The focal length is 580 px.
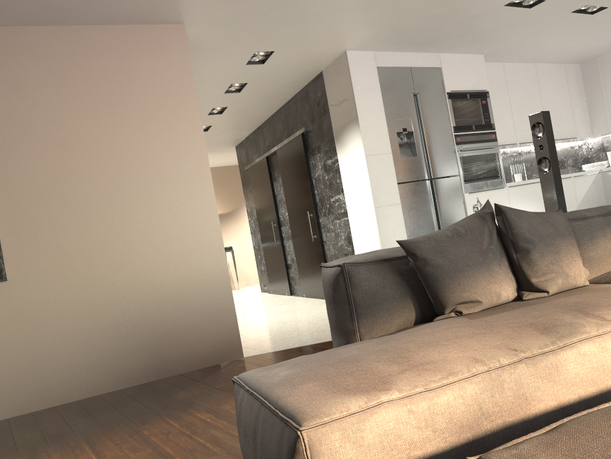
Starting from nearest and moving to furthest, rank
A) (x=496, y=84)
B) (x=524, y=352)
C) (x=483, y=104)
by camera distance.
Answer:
(x=524, y=352) < (x=483, y=104) < (x=496, y=84)

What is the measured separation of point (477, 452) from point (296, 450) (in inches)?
18.1

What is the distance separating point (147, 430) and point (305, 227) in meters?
4.58

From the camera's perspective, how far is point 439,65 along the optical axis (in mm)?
6205

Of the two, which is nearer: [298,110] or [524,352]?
[524,352]

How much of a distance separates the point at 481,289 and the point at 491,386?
2.11 ft

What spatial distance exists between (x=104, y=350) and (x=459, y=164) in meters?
3.98

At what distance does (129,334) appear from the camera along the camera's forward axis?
4146mm

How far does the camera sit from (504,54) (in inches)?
263

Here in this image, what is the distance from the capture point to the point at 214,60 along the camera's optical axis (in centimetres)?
534

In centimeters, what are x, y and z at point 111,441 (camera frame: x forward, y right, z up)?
(289, -92, -101)

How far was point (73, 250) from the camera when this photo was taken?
160 inches

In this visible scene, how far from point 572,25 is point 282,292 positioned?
17.2 ft

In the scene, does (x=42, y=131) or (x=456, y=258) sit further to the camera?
(x=42, y=131)

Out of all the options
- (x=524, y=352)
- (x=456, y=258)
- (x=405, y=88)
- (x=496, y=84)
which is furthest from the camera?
(x=496, y=84)

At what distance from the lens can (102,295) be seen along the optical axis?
411 centimetres

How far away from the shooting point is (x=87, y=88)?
4169mm

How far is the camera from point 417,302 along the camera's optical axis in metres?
2.19

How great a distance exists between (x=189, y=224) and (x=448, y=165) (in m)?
3.04

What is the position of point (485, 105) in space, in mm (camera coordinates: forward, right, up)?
(6504, 2052, 1414)

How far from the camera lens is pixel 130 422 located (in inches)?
125

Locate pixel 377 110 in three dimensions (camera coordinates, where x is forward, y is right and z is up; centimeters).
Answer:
(575, 72, 118)
